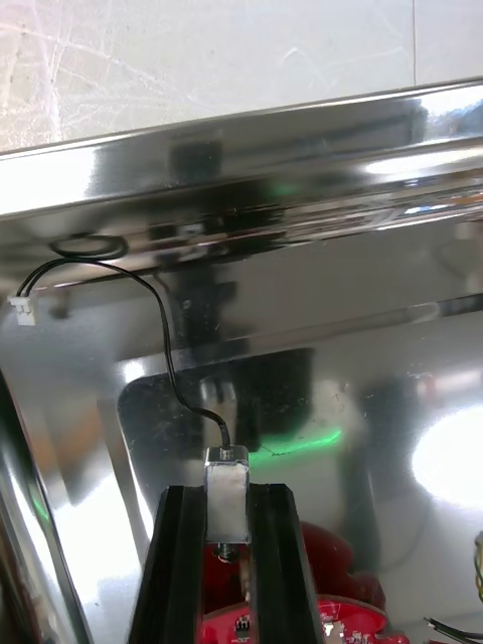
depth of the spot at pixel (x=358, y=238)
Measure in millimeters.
110 mm

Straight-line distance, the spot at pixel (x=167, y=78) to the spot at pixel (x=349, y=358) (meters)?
0.091 m

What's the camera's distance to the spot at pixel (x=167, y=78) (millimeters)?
98 mm

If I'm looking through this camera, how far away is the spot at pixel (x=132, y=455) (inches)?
4.6 in

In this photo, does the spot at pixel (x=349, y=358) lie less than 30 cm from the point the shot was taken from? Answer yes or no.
yes

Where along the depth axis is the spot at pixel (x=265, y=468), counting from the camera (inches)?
4.9 in

